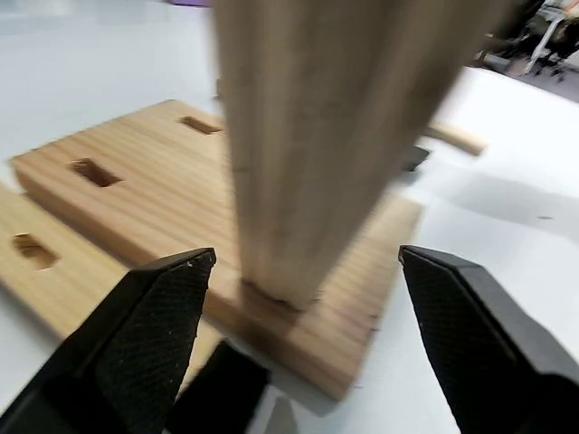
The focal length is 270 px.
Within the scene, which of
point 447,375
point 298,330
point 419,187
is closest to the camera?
point 447,375

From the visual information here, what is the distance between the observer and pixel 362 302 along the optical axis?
13.4cm

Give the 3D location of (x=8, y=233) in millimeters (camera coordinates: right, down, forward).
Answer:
(-146, -1, 137)

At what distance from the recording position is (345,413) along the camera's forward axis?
4.75 inches

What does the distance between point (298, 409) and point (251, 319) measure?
44mm

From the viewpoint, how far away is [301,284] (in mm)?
111

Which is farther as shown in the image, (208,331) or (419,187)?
(419,187)

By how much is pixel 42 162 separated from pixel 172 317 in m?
0.173

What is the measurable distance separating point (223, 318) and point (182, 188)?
0.282 feet

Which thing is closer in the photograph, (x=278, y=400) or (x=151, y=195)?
(x=278, y=400)

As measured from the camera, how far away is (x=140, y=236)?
142mm

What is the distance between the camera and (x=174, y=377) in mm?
72

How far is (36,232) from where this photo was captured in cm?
14.0

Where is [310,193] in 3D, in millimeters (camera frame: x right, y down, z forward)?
(3, -11, 71)

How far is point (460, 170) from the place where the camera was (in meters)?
0.282

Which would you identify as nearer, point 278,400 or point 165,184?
point 278,400

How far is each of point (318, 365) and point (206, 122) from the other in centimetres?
20.9

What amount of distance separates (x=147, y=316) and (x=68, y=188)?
14.6cm

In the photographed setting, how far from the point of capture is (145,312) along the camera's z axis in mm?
60

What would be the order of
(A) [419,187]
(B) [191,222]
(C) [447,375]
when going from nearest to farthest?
(C) [447,375] → (B) [191,222] → (A) [419,187]

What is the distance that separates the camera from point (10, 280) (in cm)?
12.0

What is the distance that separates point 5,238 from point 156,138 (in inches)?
4.25

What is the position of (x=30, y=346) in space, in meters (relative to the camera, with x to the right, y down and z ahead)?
(-0.119, 0.049, 0.120)
